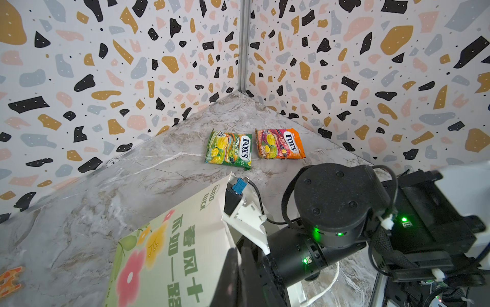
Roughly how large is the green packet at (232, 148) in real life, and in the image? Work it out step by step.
Real size ≈ 13.9 cm
Edge pixels: (207, 145), (250, 151)
Size in the image = sqrt((250 - 207)^2 + (151 - 145)^2) = 43 px
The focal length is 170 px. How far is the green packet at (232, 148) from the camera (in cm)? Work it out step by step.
Depth = focal length * real size / size in the image = 170 * 13.9 / 43 = 55.0 cm
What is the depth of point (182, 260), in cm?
17.2
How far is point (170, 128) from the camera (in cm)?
65.3
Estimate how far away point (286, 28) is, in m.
0.61
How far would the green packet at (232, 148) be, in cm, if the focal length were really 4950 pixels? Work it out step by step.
Depth = focal length * real size / size in the image = 4950 * 13.9 / 43 = 1600.1 cm
